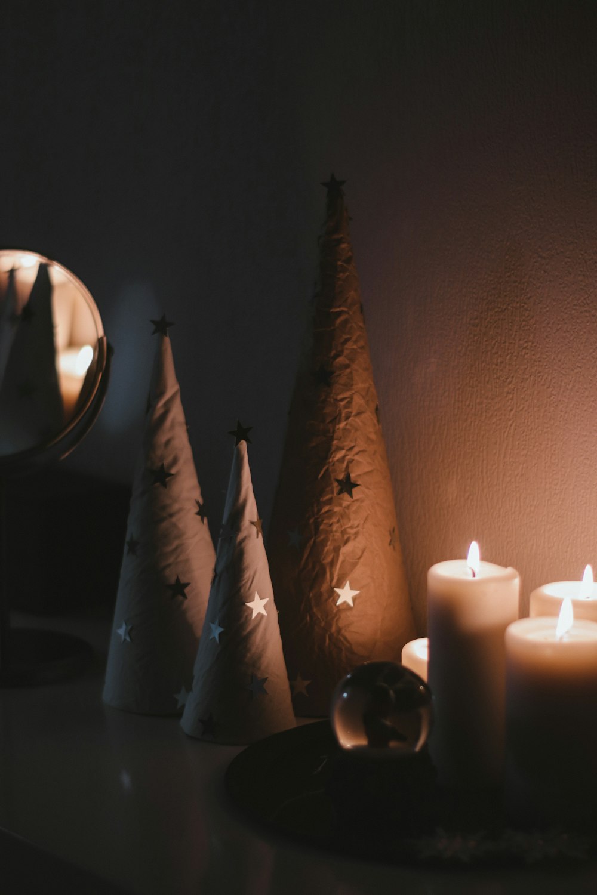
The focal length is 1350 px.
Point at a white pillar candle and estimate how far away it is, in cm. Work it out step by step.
Location: (468, 667)
Opposite edges: (466, 787), (473, 542)
Span in the image = √((473 - 466)² + (787 - 542)²) = 245 px
True span ≈ 17.9 cm
Distance from the camera = focal length × true span / span in the image = 1350 × 17.9 / 245 = 98.6 cm
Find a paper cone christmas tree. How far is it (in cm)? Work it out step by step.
Location: (335, 497)
Opposite edges: (326, 712), (335, 179)
Span in the image = √((335 - 326)² + (712 - 179)²) = 533 px
True span ≈ 43.9 cm
Distance from the camera = focal length × true span / span in the image = 1350 × 43.9 / 533 = 111.2 cm
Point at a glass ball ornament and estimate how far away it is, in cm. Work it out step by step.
Location: (382, 710)
Opposite edges: (331, 707), (432, 713)
Span in the image = √((432 - 331)² + (713 - 707)²) = 101 px
True span ≈ 6.8 cm
Distance from the camera = focal length × true span / span in the image = 1350 × 6.8 / 101 = 90.9 cm
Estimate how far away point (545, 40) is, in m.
1.06
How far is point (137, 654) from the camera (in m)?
1.14
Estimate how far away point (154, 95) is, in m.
1.40
